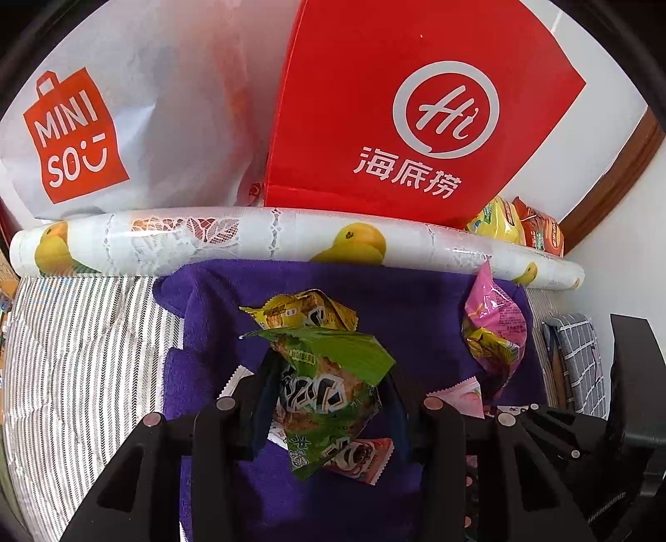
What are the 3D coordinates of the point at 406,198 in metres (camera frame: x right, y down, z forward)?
(0.069, -0.081, 0.210)

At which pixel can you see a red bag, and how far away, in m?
(416, 116), 0.138 m

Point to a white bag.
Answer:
[137,104]

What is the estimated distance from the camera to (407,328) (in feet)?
0.712

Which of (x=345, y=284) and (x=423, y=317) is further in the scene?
(x=423, y=317)

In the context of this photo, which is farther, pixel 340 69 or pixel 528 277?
pixel 528 277

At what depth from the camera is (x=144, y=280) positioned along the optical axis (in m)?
0.174

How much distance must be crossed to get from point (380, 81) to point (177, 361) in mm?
203

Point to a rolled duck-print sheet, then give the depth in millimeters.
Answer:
(270,239), 160 millimeters

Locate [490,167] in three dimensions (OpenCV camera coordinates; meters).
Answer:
(0.143, -0.108, 0.175)

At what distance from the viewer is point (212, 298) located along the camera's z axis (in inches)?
5.98

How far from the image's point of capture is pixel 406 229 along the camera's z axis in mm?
187

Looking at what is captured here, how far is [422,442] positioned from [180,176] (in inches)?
7.68

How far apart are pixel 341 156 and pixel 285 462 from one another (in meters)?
0.218

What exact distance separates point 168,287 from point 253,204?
0.115 metres

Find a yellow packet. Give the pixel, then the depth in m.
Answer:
(304, 310), 0.135 m

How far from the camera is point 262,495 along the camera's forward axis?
0.124 metres

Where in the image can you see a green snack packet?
(329, 383)

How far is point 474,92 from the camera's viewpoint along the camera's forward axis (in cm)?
11.3

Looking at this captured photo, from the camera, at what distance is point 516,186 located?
34.1 cm

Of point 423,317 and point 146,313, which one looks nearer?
point 146,313

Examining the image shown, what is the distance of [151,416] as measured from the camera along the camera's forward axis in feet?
0.211
